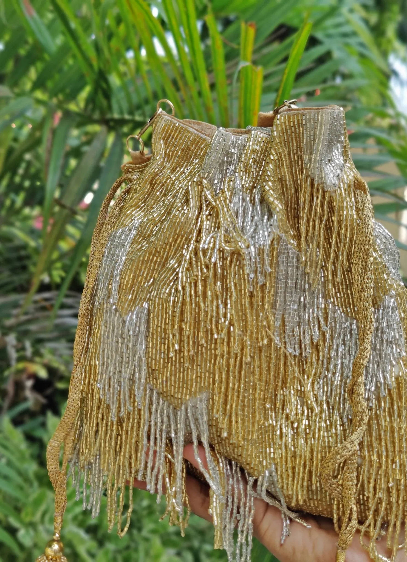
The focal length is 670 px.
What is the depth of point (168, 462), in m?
0.611
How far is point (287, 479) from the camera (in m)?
0.581
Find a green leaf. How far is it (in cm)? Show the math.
Pixel: (67, 205)
Opposite edges: (22, 309), (104, 127)
Span in the image = sqrt((104 - 22)^2 + (309 - 127)^2) = 200 px
Actual span ≈ 25.0 cm
Distance = focal length * actual span / span in the image = 670 * 25.0 / 200 = 83.8 cm
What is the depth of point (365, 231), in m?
0.570
